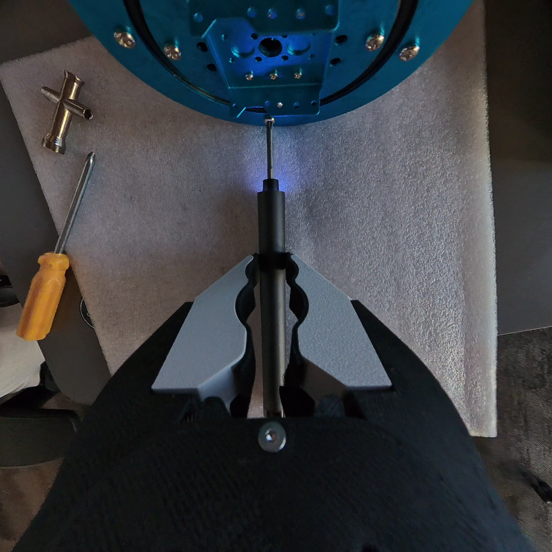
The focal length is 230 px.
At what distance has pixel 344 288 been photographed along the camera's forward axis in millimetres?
156

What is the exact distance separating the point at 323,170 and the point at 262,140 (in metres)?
0.042

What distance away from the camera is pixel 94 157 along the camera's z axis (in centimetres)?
14.9

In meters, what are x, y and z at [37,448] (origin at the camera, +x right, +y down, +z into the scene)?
(-0.343, 0.248, 0.333)

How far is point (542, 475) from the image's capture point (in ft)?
3.137

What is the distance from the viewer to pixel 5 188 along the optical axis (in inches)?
6.39

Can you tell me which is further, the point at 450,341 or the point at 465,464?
the point at 450,341

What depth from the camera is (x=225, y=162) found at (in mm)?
146

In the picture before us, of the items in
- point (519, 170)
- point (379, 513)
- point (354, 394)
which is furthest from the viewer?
point (519, 170)

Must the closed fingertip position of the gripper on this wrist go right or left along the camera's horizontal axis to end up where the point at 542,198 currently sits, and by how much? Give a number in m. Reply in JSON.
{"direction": "right", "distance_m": 0.163}

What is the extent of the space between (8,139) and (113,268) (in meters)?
0.107

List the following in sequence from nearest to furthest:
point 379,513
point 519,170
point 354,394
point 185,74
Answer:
point 379,513 < point 354,394 < point 185,74 < point 519,170

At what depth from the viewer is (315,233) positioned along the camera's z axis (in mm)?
151

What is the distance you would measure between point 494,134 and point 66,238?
0.918 ft

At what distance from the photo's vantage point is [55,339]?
0.184 metres

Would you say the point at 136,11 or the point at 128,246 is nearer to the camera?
the point at 136,11

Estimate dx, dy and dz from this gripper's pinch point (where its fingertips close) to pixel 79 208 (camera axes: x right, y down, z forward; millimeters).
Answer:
(-133, -33, 5)

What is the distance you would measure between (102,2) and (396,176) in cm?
14.6

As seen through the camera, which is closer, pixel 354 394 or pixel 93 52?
pixel 354 394

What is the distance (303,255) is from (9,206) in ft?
0.693

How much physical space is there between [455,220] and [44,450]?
56.3 centimetres

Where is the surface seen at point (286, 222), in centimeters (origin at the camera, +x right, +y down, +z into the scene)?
(0.7, -3.5, 15.1)

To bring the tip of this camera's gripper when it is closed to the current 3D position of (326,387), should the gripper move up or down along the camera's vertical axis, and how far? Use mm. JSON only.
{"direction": "down", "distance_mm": 45}

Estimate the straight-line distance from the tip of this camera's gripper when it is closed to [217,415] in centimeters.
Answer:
10.8

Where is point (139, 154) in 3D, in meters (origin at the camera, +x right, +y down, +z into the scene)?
(-0.088, -0.078, 0.149)

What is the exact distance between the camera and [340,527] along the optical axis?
0.039m

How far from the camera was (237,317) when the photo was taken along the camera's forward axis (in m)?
0.089
